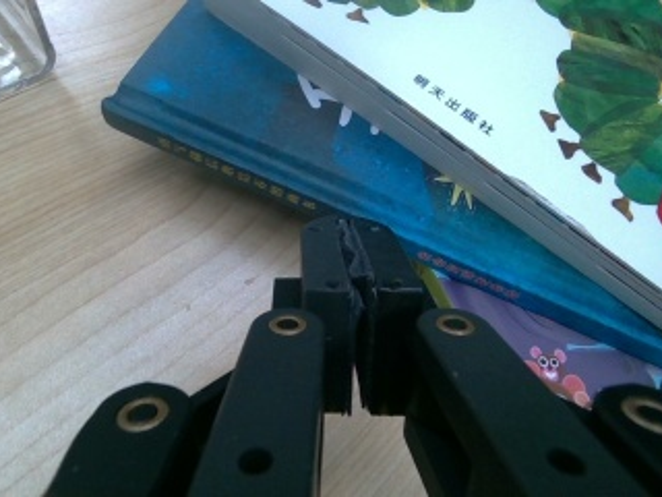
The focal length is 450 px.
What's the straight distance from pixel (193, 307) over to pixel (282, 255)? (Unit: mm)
Approx. 32 mm.
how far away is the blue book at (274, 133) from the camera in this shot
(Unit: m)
Approx. 0.13 m.
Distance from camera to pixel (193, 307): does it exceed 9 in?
Nope.
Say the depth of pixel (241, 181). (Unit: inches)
Approx. 5 in.
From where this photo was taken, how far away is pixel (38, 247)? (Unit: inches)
Approx. 5 in.
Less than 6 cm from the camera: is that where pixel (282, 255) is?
Nope.
